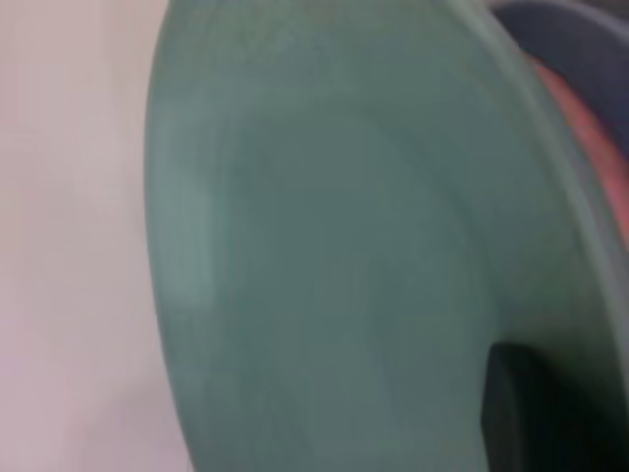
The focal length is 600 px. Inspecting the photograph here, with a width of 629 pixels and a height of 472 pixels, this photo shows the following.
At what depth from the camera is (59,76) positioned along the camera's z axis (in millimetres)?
326

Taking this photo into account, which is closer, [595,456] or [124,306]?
[595,456]

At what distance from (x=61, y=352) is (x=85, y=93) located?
0.146m

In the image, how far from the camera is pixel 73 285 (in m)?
0.340

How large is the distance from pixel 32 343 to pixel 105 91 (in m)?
0.147

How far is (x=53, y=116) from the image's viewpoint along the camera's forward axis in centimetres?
32.8

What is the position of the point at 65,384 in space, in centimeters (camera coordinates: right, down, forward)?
(-14.0, 8.3, 34.6)

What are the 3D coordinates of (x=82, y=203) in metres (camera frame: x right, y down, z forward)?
(-0.127, -0.021, 0.336)

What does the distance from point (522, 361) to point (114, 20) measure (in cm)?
29.7

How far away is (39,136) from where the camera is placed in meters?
0.327

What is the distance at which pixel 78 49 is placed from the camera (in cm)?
32.7

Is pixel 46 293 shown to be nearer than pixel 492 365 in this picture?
No

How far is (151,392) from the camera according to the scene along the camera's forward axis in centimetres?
35.8

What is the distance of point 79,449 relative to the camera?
35.4 cm

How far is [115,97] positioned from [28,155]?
0.185ft

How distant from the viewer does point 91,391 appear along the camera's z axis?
35.0 centimetres

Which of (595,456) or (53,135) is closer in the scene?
(595,456)
